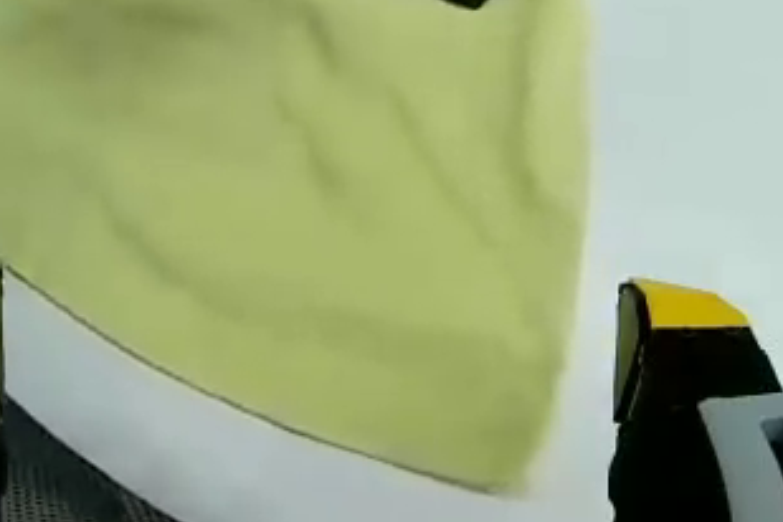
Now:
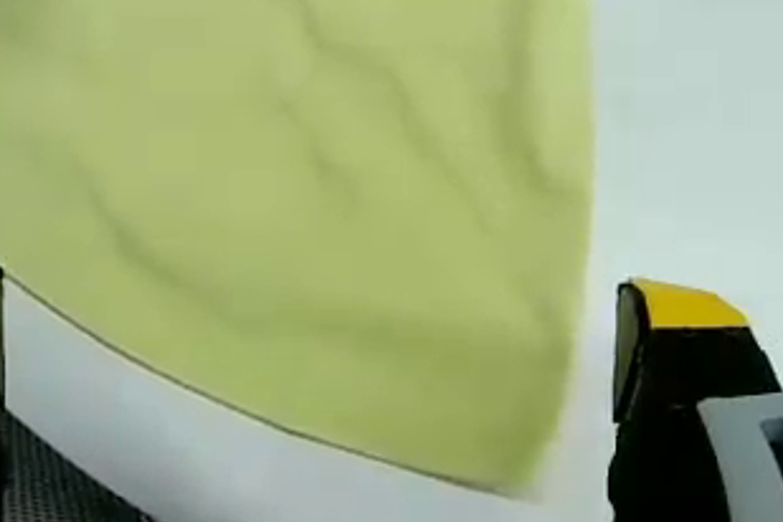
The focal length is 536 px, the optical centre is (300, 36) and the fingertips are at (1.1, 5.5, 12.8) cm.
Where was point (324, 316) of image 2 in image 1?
[329, 323]
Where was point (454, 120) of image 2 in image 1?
[457, 143]
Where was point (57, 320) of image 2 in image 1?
[65, 319]
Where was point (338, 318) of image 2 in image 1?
[343, 325]
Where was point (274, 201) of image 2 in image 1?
[284, 213]
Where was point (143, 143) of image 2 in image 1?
[157, 154]
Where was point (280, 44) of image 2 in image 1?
[291, 64]
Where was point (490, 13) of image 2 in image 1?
[495, 43]
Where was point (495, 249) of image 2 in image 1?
[493, 265]
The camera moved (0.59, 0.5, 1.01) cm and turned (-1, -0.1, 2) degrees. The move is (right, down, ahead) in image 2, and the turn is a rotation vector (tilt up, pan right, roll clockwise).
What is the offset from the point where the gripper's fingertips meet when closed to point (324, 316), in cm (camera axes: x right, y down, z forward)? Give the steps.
In image 1: (329, 323)
Lens distortion: too large to triangulate
Depth by eye ≈ 14.5 cm
Right of the camera ≈ 0.7 cm
Down from the camera ≈ 8.4 cm
Offset = (right, down, depth) - fingertips = (0.7, 8.4, 14.5) - (1.1, 5.5, 12.8) = (-0.4, 2.9, 1.7) cm
Would the fingertips close on that exact spot? no
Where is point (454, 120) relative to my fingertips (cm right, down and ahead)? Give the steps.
In image 1: (457, 143)
Lens distortion: small
Without the rotation = (457, 143) rotated by (1, 0.1, -2) degrees = (461, 128)
Shift in y = 128 - 120 = 8 px, too small to triangulate
Depth by eye ≈ 17.9 cm
Right of the camera ≈ 5.3 cm
Down from the camera ≈ 2.9 cm
Offset = (right, down, depth) - fingertips = (5.3, 2.9, 17.9) - (1.1, 5.5, 12.8) = (4.2, -2.6, 5.1) cm
Would the fingertips close on that exact spot? no
